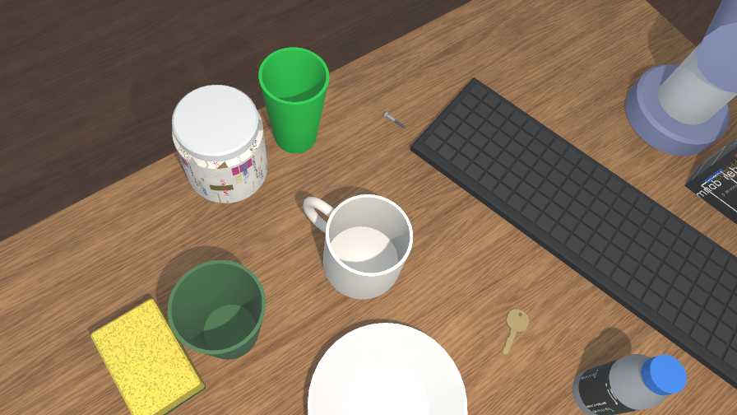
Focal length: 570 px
### Estimate the distance between the camera and pixel column 293, row 141. In centimetres, please.
61.6

### Is pixel column 252, row 79 farther from the camera than the sponge at column 147, row 361, or is it the other way around?
pixel column 252, row 79

### How far does the camera sit from the cup at column 217, row 309 in centimetres?
56.1

### Between the sponge at column 147, row 361 and the cup at column 217, row 309, what's the distance in centimetres?
8.1

### depth from camera for the mug at column 363, row 243
In centimetres, please.
60.6

### I'd like the distance from the camera to pixel column 683, row 78. In centimetres, please.
64.5

